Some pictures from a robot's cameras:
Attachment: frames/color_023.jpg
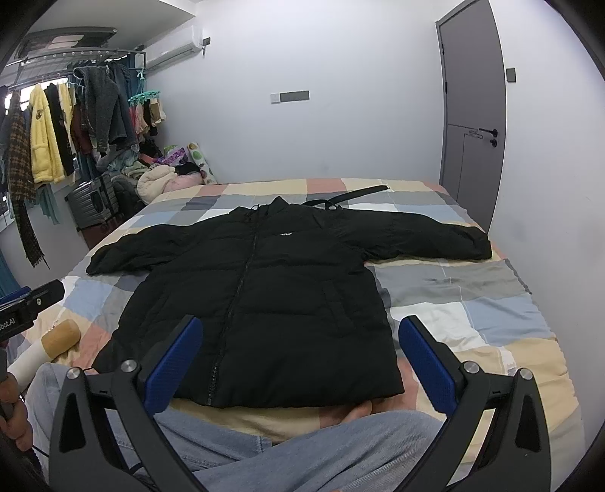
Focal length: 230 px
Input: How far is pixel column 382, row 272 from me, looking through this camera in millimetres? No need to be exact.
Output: 543 mm
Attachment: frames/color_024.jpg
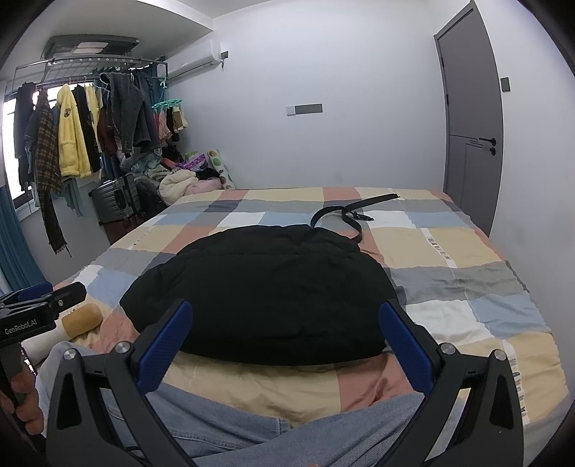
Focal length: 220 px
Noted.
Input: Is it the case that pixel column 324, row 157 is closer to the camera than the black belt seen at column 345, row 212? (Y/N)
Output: N
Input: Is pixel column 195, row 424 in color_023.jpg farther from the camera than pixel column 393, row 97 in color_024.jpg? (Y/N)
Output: N
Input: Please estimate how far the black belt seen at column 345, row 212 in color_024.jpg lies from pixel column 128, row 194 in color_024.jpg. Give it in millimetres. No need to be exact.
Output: 2021 mm
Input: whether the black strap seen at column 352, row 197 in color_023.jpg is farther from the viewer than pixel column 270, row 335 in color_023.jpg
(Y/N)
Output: Y
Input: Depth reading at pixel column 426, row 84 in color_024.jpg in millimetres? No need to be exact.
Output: 1356 mm
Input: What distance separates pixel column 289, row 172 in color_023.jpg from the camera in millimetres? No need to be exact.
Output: 2153 mm
